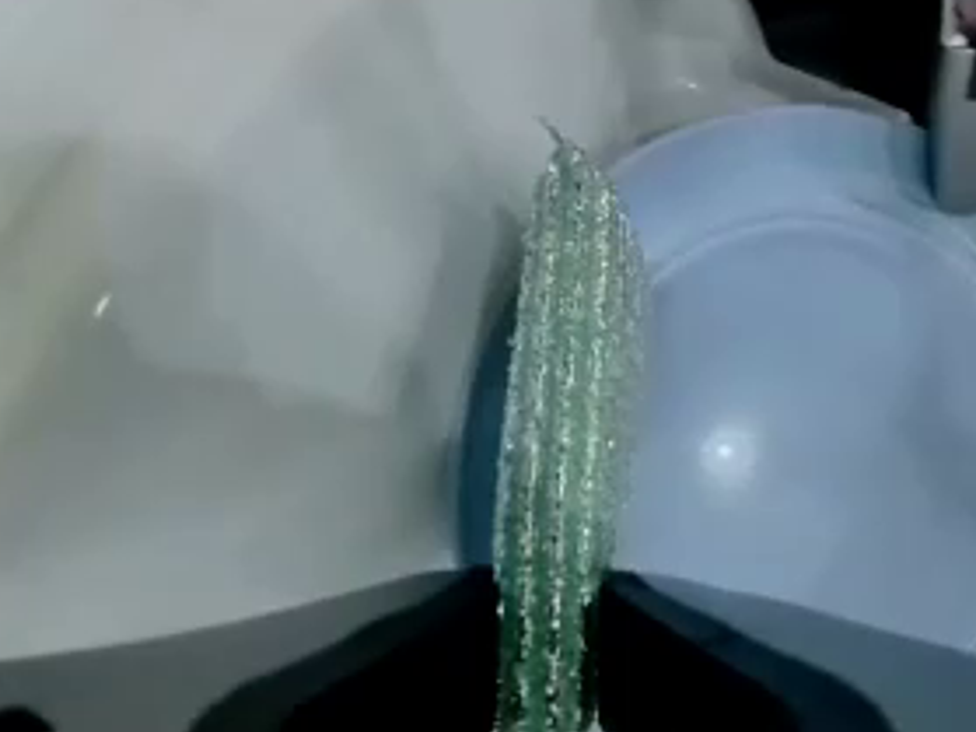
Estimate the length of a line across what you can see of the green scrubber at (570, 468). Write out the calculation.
Physical size ~ 2.6 cm
Edge pixels: (497, 460), (625, 475)
Size in the image = sqrt((625 - 497)**2 + (475 - 460)**2) = 129 px
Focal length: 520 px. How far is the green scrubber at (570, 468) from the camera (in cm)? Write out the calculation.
Depth = focal length * physical size / size in the image = 520 * 2.6 / 129 = 10.5 cm
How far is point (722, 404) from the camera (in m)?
0.190
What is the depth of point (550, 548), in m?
0.095
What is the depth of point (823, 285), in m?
0.193
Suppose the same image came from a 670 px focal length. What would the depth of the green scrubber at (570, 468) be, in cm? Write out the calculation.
Depth = focal length * physical size / size in the image = 670 * 2.6 / 129 = 13.5 cm
